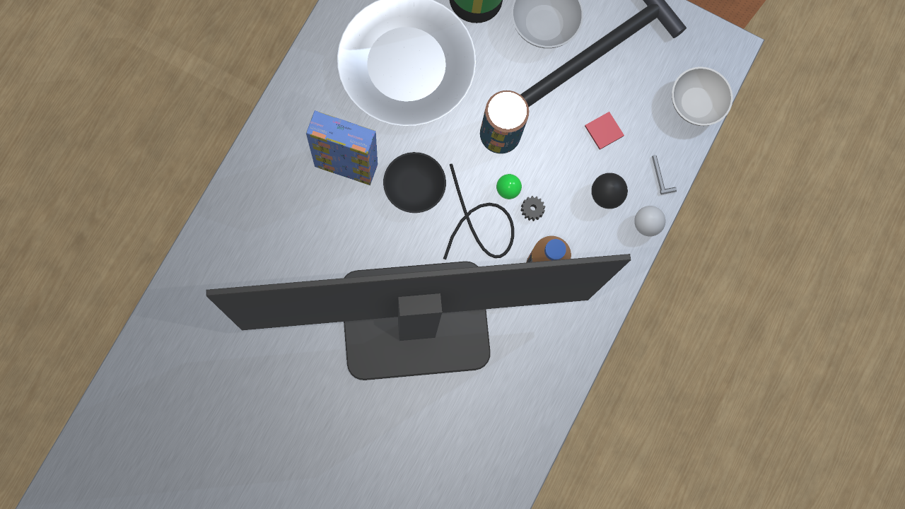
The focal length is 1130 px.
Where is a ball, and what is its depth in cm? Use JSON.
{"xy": [609, 190], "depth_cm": 174.6}
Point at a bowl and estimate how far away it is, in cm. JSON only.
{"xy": [547, 21], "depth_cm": 185.1}
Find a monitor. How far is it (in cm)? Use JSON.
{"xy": [417, 308], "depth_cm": 147.0}
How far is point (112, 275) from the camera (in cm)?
245.9
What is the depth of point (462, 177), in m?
1.797
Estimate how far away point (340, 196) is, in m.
1.781
